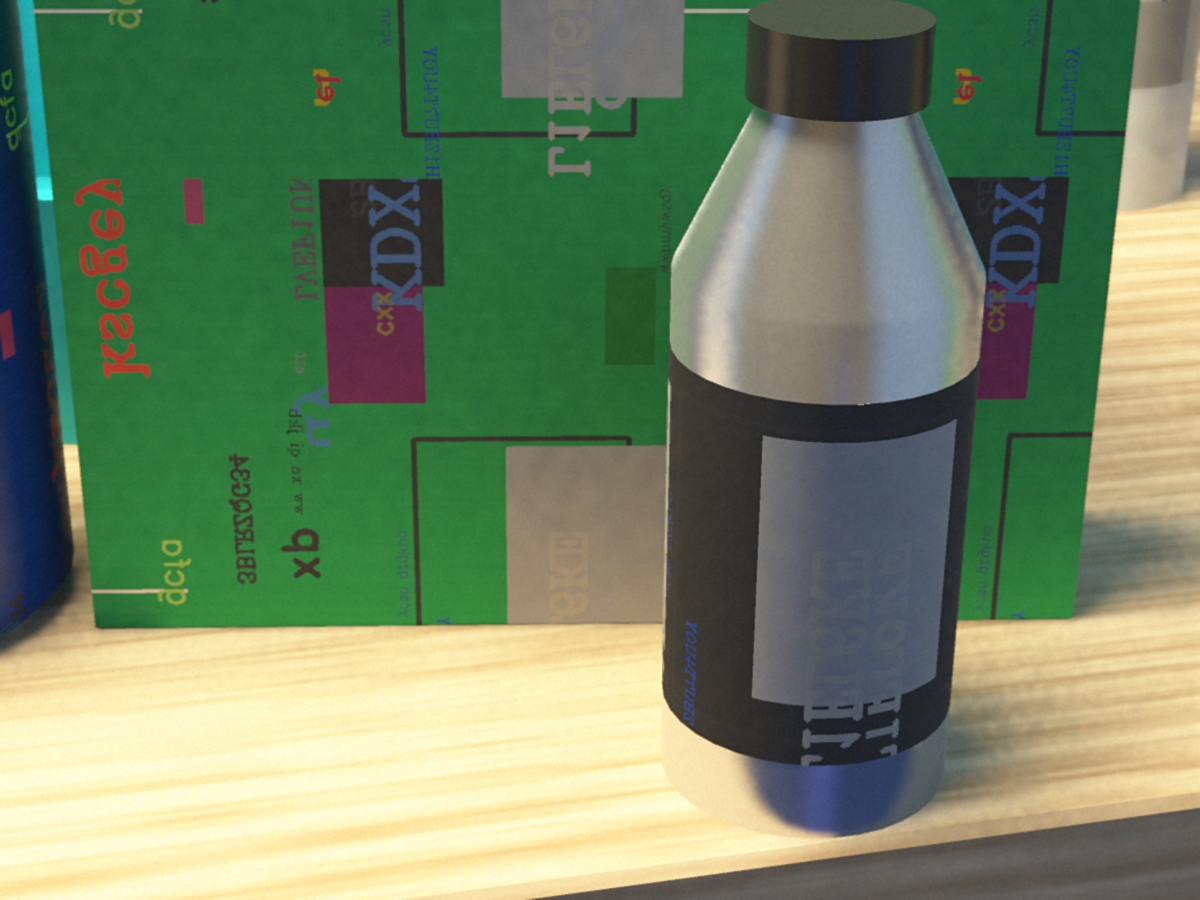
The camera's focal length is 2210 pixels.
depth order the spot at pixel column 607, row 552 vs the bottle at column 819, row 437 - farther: spot at pixel column 607, row 552
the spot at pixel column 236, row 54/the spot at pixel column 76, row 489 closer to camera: spot at pixel column 236, row 54
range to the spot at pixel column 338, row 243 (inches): 16.5
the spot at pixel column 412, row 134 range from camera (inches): 16.1
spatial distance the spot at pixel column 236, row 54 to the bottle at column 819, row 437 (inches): 5.2
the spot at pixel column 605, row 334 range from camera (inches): 16.8
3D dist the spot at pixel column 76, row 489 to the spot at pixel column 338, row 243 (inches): 5.0
